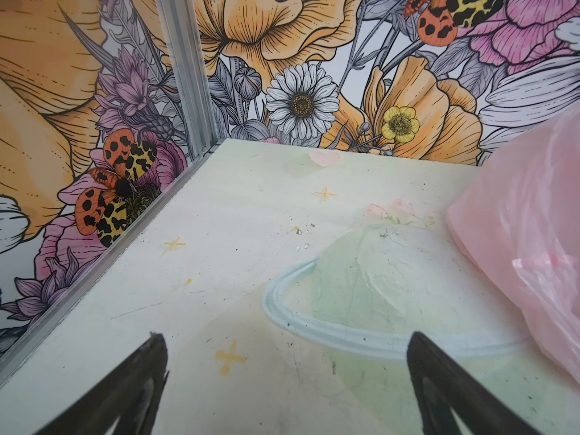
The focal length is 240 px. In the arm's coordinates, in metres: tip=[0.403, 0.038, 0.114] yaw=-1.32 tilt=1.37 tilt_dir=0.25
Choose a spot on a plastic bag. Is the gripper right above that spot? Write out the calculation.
Plastic bag: pixel (547, 219)
Spot straight below the gripper: (287, 427)
Gap right in the picture ≈ 0.187 m
Gap up in the picture ≈ 0.087 m
Picture right, in the arm's axes = (cos(yaw), sin(yaw)) = (cos(-1.32), sin(-1.32)) = (0.248, -0.969)
Picture up, in the arm's axes = (-sin(yaw), cos(yaw)) = (0.969, 0.248)
Move = gap right * picture right + gap up * picture up = 0.187 * (0.248, -0.969) + 0.087 * (0.969, 0.248) = (0.131, -0.160) m
New position = tip + move = (0.403, 0.038) + (0.131, -0.160) = (0.534, -0.122) m
Length of the move = sqrt(0.131^2 + (-0.160)^2) = 0.207 m
Lined up (within 0.02 m)? 0.207 >= 0.02, so no
